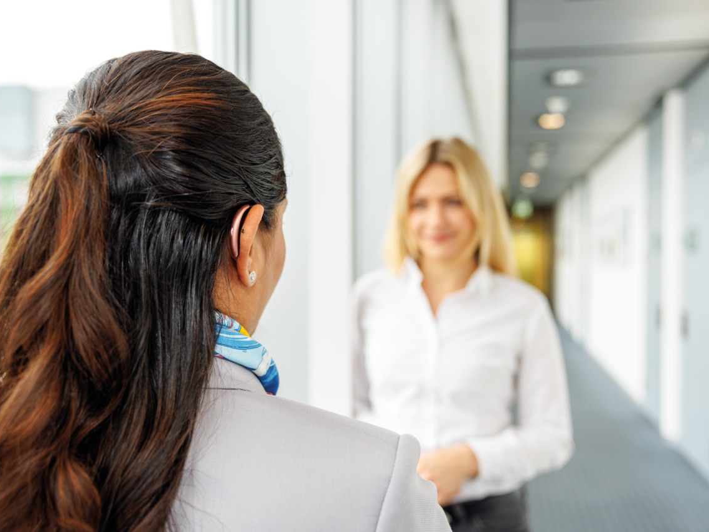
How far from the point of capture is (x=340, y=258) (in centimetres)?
139

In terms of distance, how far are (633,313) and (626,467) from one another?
2151mm

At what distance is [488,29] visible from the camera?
3.29m

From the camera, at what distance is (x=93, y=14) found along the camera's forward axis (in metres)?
0.73

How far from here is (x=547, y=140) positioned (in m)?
6.22

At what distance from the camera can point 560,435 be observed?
1.30 metres

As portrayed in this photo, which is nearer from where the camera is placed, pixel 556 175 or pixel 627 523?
pixel 627 523

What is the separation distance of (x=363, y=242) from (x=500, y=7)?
5.34ft

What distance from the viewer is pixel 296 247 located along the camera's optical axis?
4.15 ft

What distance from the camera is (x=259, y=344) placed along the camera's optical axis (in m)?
0.54

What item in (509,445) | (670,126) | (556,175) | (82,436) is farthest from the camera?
(556,175)

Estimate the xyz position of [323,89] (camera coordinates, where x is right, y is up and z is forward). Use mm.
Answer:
(-73, 411, 1301)

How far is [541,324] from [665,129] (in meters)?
3.82

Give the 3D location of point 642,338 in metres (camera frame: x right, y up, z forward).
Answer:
(2.61, -0.66, 5.08)

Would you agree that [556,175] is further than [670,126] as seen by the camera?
Yes

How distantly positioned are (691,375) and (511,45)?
2.46 meters

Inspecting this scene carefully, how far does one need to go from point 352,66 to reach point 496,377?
956mm

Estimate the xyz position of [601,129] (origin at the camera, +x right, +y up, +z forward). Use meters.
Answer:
(2.50, 1.37, 5.66)

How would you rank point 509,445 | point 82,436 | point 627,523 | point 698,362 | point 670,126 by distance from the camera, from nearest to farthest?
1. point 82,436
2. point 509,445
3. point 627,523
4. point 698,362
5. point 670,126

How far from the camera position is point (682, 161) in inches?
158

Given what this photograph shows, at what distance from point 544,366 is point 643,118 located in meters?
4.73

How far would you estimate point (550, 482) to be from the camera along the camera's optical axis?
11.4ft
